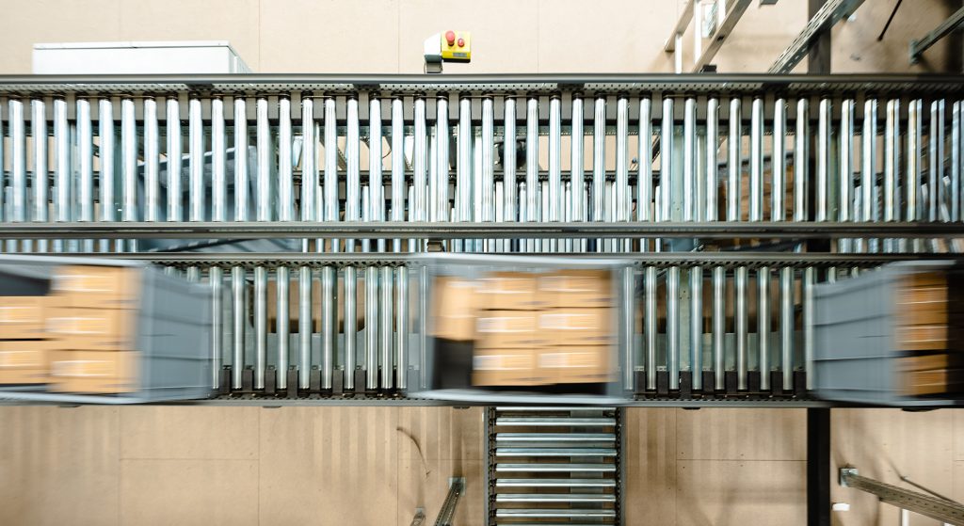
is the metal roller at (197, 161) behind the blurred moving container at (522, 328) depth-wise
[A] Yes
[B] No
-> A
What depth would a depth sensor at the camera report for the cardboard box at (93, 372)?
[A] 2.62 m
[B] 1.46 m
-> B
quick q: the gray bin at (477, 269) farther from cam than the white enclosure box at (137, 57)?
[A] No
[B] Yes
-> A
